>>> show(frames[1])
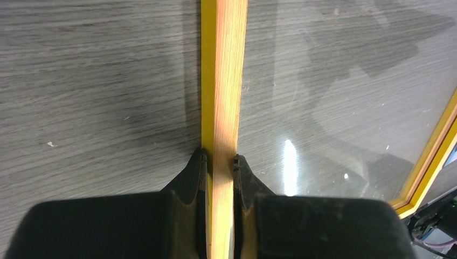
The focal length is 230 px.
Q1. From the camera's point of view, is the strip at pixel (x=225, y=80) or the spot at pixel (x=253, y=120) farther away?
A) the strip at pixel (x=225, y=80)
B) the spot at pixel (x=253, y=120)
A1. B)

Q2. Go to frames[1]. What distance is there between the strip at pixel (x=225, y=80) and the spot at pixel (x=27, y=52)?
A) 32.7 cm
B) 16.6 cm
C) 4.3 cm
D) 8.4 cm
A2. D)

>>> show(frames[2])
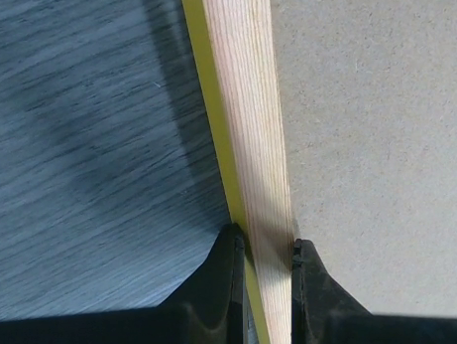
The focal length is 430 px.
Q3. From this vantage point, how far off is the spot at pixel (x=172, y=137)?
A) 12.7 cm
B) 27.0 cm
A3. A)

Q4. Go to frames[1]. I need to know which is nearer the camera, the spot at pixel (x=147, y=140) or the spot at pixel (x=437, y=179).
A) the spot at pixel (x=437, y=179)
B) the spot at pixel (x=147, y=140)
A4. B)

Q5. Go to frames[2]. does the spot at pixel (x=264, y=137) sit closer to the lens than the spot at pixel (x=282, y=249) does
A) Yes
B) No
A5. A)

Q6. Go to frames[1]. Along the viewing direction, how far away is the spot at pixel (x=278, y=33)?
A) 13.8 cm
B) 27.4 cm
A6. A)

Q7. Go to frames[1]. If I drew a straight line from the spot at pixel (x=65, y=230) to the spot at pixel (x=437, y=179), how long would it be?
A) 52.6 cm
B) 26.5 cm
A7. A)

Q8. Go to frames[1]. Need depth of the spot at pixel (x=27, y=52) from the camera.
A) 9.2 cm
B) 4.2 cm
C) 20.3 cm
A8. A)

